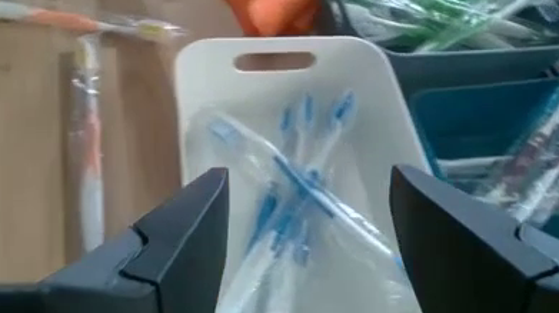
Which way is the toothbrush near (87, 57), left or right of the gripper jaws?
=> Left
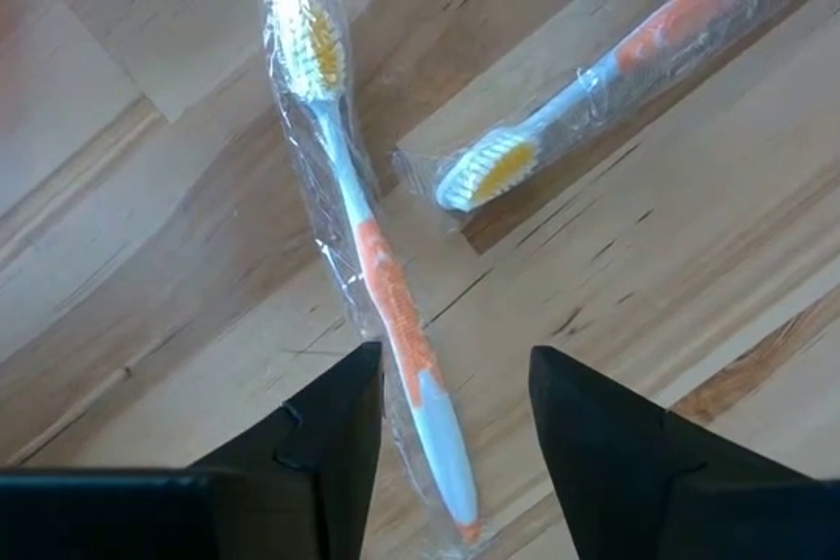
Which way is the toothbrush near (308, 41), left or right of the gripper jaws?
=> Left
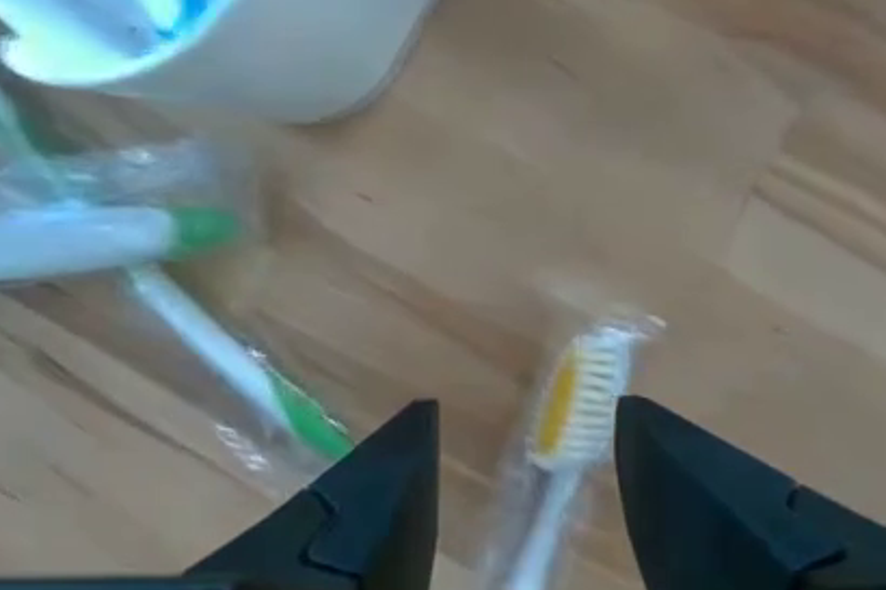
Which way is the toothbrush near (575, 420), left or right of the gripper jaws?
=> Right
